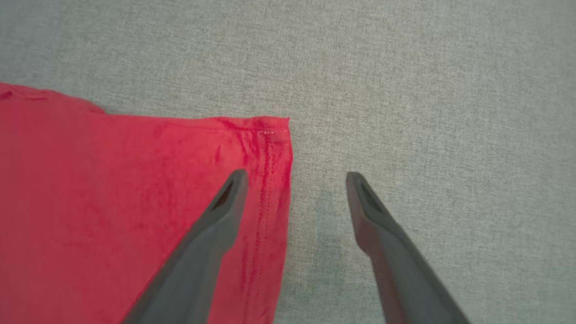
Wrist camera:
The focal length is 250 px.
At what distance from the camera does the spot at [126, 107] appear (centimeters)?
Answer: Close to 15.4 centimeters.
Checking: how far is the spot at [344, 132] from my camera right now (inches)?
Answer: About 6.3 inches.
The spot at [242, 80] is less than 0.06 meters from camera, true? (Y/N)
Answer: N
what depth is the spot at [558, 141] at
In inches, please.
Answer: About 6.9 inches.
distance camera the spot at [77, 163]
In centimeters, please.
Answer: 14.6 centimeters, roughly.
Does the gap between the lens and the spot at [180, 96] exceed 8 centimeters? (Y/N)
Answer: Y
